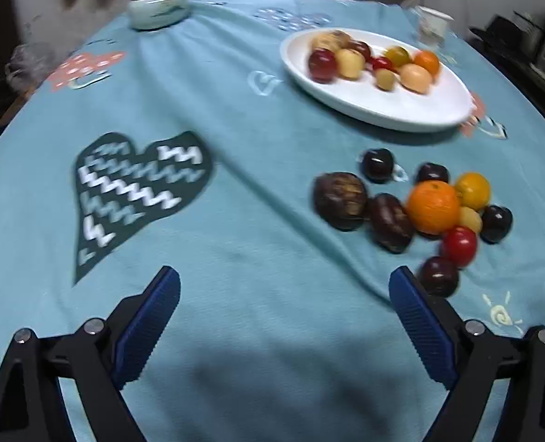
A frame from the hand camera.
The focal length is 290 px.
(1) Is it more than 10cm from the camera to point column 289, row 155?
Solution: Yes.
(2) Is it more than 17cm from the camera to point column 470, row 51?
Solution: Yes.
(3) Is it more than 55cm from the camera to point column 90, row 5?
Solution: Yes.
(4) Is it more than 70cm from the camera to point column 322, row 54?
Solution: No.
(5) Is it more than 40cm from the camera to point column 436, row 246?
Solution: No.
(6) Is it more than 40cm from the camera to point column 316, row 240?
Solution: No.
